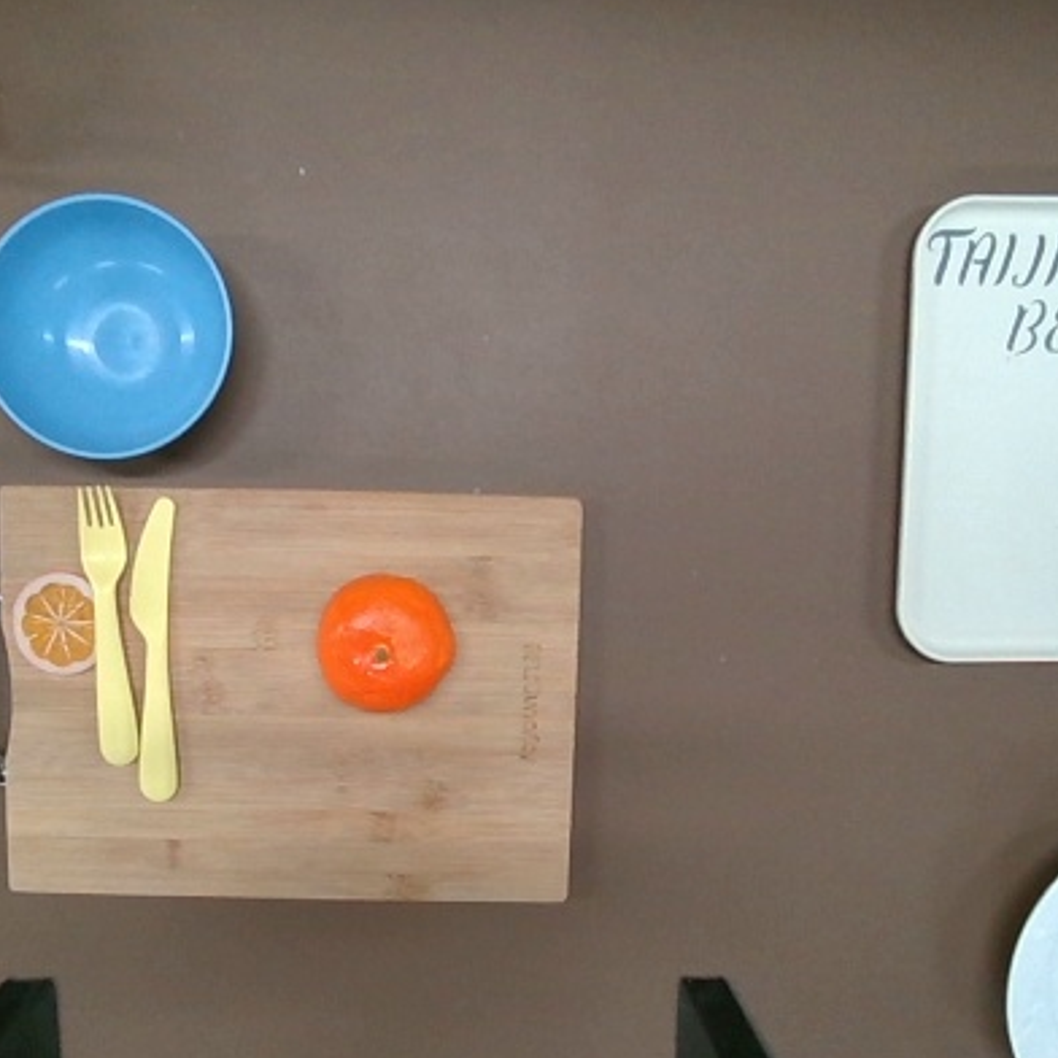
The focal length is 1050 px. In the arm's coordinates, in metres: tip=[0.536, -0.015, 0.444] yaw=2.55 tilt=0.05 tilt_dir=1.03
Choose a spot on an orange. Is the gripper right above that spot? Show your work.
Orange: at (384, 641)
Spot straight below the gripper: (416, 623)
Error right in the picture: about -0.016 m
Error up in the picture: about -0.008 m
Picture right, in the arm's axes = (cos(yaw), sin(yaw)) = (cos(2.55), sin(2.55)) = (-0.830, 0.558)
Picture up, in the arm's axes = (-sin(yaw), cos(yaw)) = (-0.558, -0.830)
Move = error right * picture right + error up * picture up = -0.016 * (-0.830, 0.558) + (-0.008) * (-0.558, -0.830) = (0.018, -0.002) m
New position = tip + move = (0.536, -0.015) + (0.018, -0.002) = (0.554, -0.017) m
Distance to move = sqrt(0.018^2 + (-0.002)^2) = 0.018 m
Lined up (within 0.02 m)? 0.018 < 0.02, so yes
